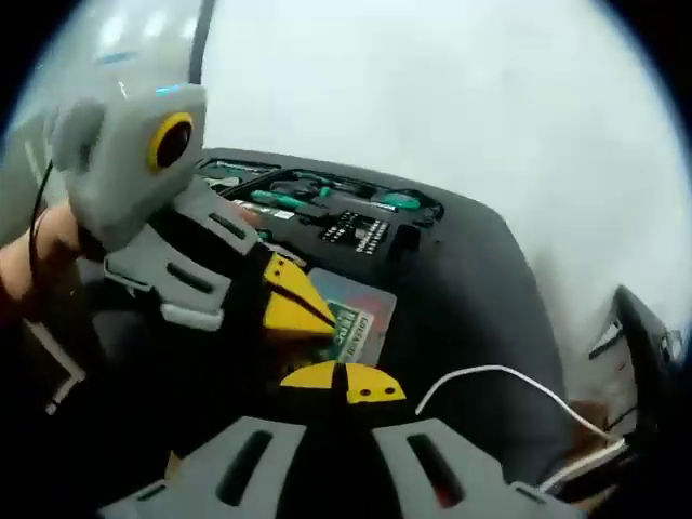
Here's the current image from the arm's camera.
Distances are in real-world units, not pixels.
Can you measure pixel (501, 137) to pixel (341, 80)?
19.0 inches

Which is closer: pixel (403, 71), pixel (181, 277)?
pixel (181, 277)

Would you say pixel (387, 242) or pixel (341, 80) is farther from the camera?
pixel (341, 80)

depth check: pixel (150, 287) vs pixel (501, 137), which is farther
pixel (501, 137)

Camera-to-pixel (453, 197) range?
20.1 inches

